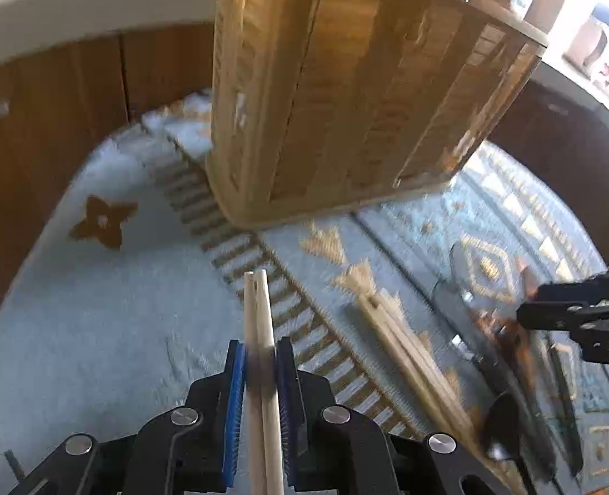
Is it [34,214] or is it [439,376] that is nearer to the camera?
[439,376]

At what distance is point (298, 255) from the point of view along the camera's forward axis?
190mm

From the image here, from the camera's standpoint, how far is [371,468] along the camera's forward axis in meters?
0.061

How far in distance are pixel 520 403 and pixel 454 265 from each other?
10.5cm

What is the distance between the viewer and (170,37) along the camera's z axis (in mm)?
224

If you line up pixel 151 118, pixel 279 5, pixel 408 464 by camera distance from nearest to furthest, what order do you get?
pixel 408 464, pixel 279 5, pixel 151 118

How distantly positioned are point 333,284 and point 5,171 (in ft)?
1.037

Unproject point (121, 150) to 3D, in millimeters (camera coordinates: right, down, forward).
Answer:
(-129, -72, 214)

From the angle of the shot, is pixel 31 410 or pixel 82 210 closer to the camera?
pixel 31 410

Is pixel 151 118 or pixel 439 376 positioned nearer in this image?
pixel 439 376

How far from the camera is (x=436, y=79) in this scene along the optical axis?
139mm

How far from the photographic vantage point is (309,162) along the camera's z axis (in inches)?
6.43

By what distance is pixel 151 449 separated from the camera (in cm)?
6.0

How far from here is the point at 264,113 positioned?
126 mm

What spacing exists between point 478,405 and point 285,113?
18.6 centimetres

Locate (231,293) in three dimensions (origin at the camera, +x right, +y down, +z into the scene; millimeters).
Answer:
(-36, 23, 168)

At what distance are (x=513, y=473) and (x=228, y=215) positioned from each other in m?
0.239

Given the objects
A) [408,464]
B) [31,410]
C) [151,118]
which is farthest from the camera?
[151,118]

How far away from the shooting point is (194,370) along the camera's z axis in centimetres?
14.3

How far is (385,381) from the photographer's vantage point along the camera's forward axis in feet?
0.535

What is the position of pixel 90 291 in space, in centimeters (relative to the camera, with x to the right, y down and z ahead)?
(-10.7, 2.1, 14.8)

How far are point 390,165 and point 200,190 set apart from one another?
113 millimetres

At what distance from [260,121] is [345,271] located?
0.097 metres
